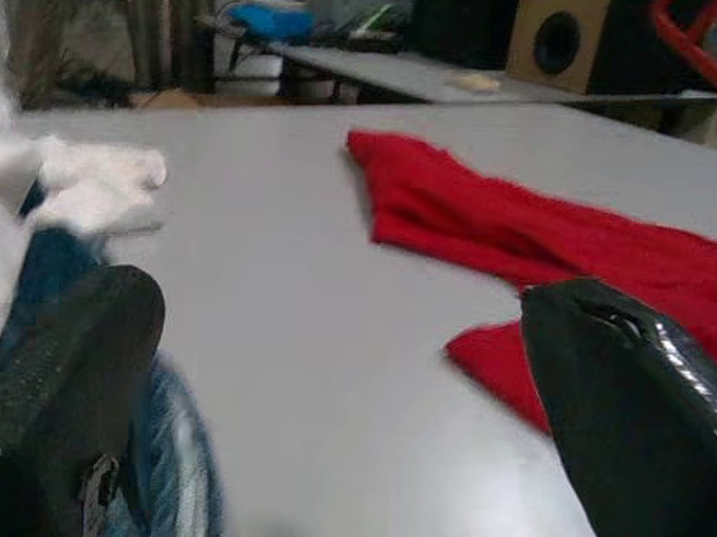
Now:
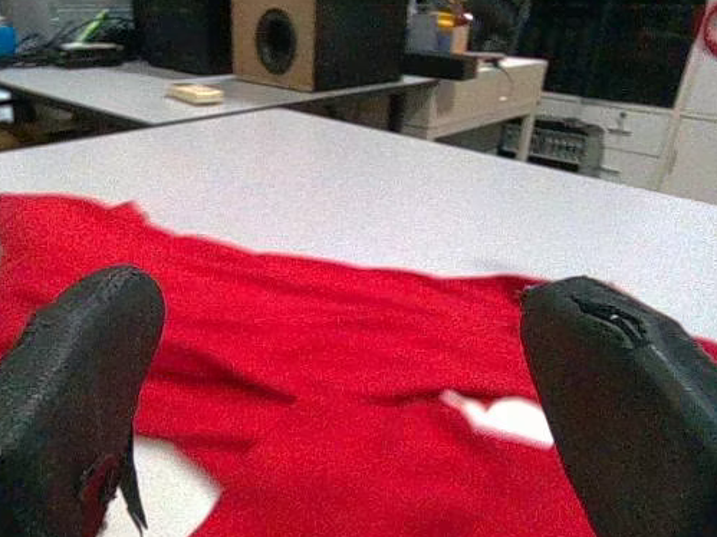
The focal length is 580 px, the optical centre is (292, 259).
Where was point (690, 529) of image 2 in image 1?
on the gripper
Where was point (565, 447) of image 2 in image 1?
on the gripper
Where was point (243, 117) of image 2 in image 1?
[521, 106]
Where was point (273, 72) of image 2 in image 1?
[547, 72]
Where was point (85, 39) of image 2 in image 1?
[369, 28]
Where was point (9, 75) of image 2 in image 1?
[308, 52]
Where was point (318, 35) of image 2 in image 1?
[603, 40]
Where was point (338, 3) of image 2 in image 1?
[630, 12]
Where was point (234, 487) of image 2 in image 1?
hidden
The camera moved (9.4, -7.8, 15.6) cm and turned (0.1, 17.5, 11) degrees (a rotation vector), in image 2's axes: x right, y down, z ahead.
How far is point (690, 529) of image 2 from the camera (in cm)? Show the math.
In image 1: it moves with the camera, so can't triangulate
Depth ≈ 6.2 cm
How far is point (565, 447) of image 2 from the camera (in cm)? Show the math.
In image 1: it moves with the camera, so can't triangulate
Depth ≈ 8.6 cm
